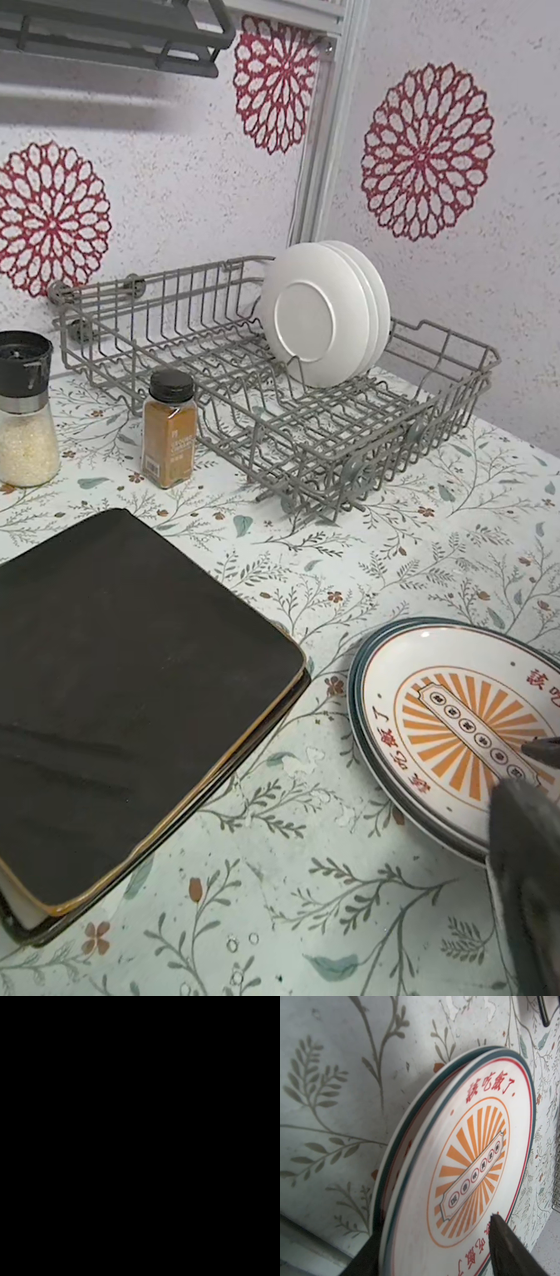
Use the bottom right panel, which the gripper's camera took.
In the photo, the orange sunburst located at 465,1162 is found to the right of the gripper.
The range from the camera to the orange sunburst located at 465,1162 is five inches.
